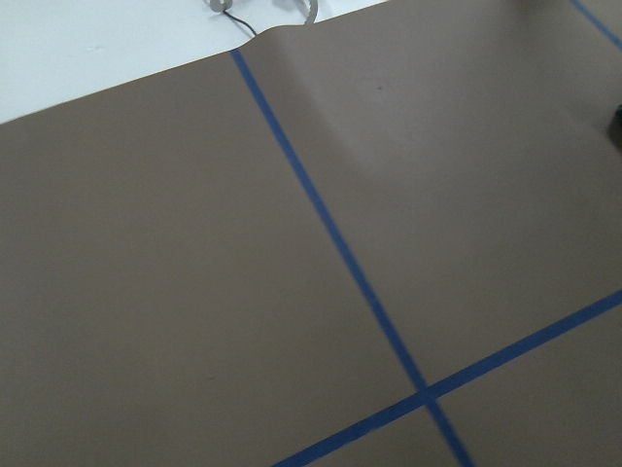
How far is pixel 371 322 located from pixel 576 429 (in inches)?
6.56

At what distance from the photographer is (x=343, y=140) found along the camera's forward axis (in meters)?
0.444

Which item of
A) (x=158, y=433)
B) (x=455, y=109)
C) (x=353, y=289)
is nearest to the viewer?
(x=158, y=433)

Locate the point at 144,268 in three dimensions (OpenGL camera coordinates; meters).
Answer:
(-0.143, -0.027, -0.388)

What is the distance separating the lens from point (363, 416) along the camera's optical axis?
336mm

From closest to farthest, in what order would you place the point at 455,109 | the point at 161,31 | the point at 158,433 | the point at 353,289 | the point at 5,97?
the point at 158,433
the point at 353,289
the point at 455,109
the point at 5,97
the point at 161,31

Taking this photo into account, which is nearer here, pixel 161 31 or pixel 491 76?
pixel 491 76

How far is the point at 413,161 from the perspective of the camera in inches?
17.06

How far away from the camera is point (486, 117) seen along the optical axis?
0.455 metres

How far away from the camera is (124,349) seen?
1.175ft

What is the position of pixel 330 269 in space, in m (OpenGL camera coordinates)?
(0.017, -0.029, -0.385)

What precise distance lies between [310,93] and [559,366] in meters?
0.337

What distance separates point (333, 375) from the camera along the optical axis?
348 millimetres

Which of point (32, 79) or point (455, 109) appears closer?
point (455, 109)

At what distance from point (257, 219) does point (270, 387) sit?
0.478ft

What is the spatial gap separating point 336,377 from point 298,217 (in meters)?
0.142

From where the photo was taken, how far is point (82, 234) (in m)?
0.401

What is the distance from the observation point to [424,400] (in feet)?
1.115

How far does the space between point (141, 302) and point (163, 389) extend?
0.075 m

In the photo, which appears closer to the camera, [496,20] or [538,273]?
[538,273]

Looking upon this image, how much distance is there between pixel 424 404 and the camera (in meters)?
0.339

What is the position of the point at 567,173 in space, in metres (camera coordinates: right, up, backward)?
(0.241, 0.059, -0.426)

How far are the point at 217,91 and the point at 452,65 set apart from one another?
252mm
